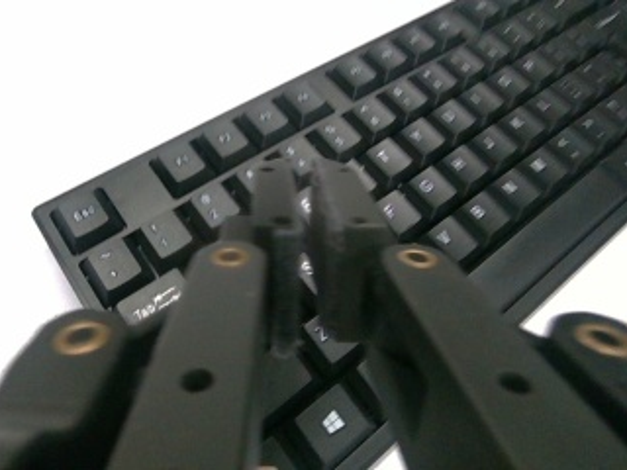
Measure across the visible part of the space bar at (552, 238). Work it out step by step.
Real span ≈ 1.6 cm
Edge pixels: (535, 219), (565, 253)
Span in the image = √((565 − 535)² + (253 − 219)²) = 45 px
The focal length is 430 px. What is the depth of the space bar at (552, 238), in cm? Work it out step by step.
Distance = focal length × real span / span in the image = 430 × 1.6 / 45 = 15.3 cm
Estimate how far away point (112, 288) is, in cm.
12.9
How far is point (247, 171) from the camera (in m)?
0.151
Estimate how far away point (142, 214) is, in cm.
14.4
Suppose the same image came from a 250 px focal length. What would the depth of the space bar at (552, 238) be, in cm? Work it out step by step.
Distance = focal length × real span / span in the image = 250 × 1.6 / 45 = 8.9 cm
